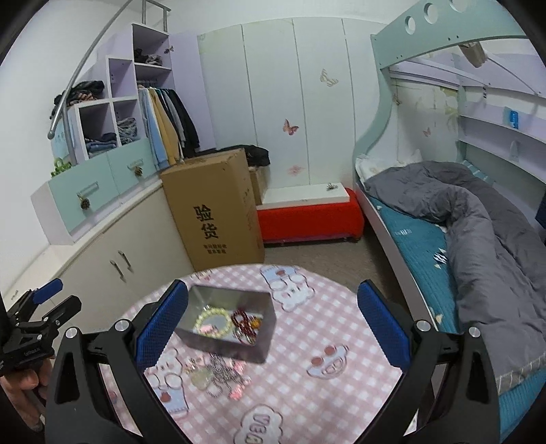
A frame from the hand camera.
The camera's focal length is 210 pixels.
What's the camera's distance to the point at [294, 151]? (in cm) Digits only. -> 160.9
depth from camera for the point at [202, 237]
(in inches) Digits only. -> 48.2
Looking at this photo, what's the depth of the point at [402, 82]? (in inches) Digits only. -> 46.1
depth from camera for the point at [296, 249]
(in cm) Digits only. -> 162.0
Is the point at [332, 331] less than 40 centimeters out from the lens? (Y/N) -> Y
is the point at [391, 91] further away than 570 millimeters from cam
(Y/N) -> Y
